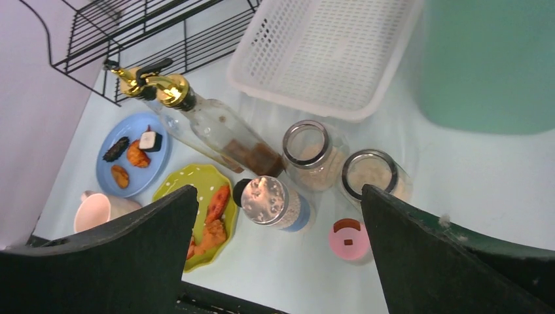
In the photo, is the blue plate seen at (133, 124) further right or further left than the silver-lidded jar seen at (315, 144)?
left

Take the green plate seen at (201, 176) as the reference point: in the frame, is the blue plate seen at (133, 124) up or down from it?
up

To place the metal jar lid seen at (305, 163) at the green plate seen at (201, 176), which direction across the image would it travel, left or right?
left

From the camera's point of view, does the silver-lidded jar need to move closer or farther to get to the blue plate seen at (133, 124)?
farther

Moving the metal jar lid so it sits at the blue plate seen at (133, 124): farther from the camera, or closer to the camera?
farther

